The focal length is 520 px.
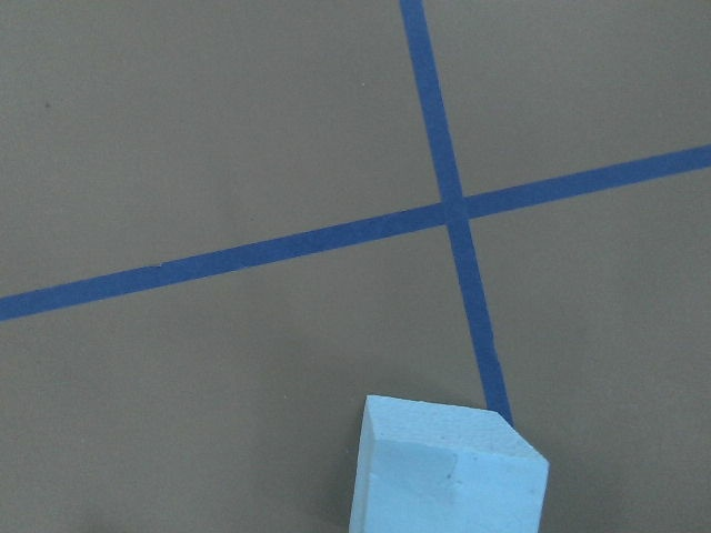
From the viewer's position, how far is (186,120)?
0.737 ft

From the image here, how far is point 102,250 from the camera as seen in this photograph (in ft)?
0.733

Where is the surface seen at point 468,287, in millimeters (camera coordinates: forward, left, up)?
(229, -50, -8)

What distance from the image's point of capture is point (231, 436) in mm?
225

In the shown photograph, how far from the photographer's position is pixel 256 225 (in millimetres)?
226

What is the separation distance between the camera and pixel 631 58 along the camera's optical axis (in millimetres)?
232

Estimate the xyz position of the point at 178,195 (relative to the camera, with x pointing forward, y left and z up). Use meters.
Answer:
(0.225, 0.077, 0.032)

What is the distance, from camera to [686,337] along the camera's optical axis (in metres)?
0.233

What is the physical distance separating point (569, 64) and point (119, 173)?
0.205 metres

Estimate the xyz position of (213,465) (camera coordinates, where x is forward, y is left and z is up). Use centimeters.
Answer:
(22.5, 6.2, -8.6)

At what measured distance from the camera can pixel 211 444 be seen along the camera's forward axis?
0.225 m

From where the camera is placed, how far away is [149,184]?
224mm

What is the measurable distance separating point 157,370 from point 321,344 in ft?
0.237

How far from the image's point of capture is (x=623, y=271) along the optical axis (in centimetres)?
23.2

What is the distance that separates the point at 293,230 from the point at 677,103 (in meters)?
0.182

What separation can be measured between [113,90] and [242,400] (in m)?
0.146

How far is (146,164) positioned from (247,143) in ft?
0.147

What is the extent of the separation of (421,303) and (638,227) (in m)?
0.104
